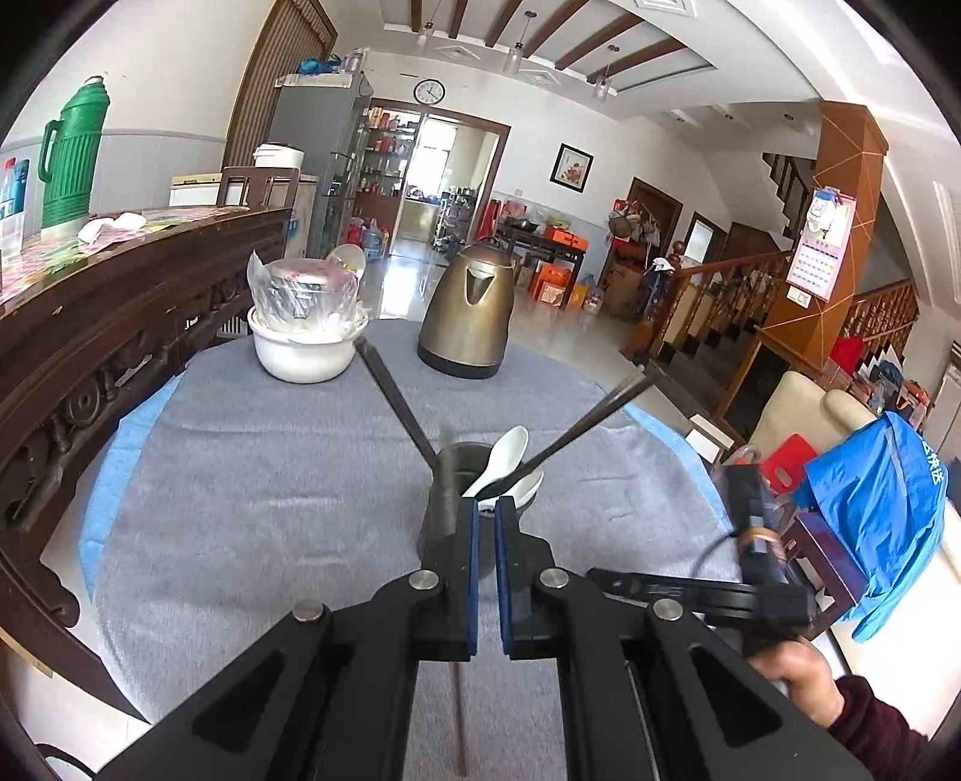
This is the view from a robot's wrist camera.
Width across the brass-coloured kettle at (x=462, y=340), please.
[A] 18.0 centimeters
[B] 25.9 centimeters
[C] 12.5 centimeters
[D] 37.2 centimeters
C
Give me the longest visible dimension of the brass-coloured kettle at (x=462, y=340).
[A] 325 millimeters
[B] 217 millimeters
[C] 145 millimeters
B
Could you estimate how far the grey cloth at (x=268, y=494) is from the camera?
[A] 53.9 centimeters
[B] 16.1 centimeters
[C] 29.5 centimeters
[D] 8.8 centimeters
C
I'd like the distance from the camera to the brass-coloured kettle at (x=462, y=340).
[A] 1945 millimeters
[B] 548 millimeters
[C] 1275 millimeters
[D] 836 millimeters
B
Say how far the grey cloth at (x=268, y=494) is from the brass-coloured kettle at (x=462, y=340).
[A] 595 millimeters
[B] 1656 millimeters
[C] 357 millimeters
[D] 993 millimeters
C
